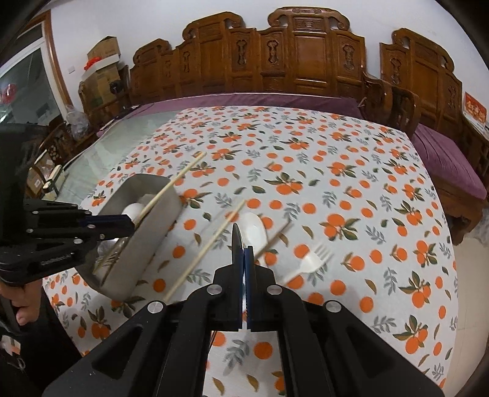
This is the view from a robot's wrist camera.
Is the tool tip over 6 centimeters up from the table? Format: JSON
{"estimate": true}
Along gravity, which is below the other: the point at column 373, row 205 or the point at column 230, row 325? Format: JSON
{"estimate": "point at column 373, row 205"}
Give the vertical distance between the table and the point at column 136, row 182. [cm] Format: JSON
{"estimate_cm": 4}
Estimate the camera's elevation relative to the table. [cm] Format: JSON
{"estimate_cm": 22}
